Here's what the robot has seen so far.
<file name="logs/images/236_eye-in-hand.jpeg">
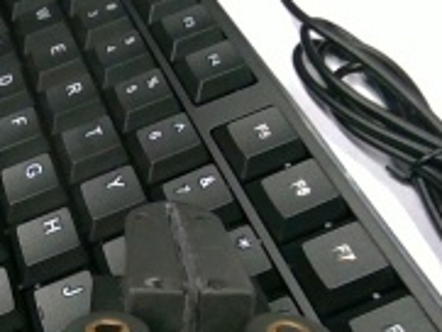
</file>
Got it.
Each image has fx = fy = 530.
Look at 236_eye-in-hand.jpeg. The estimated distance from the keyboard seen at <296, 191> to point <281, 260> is 1.7 centimetres.
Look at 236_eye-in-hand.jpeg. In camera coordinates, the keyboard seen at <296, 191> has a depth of 13.0 centimetres.
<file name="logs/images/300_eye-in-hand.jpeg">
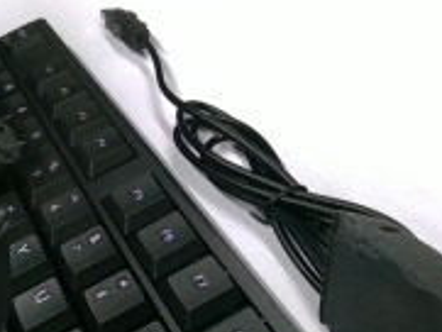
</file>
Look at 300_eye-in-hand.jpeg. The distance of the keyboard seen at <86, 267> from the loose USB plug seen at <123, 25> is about 14.8 centimetres.
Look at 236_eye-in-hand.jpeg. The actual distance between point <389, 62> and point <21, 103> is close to 11.3 centimetres.
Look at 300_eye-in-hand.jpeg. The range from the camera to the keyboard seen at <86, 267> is 14.7 centimetres.
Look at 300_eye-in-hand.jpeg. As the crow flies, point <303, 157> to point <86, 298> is 9.7 centimetres.
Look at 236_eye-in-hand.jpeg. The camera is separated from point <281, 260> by 12.3 centimetres.
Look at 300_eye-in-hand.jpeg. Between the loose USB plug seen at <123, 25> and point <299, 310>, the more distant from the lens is the loose USB plug seen at <123, 25>.
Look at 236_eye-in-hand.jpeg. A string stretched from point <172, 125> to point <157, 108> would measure 0.9 centimetres.
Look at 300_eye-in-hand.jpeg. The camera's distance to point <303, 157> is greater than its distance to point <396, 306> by 11.9 centimetres.
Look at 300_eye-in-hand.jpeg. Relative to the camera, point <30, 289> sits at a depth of 14.3 centimetres.
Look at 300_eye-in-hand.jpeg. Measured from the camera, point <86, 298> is 14.0 centimetres away.
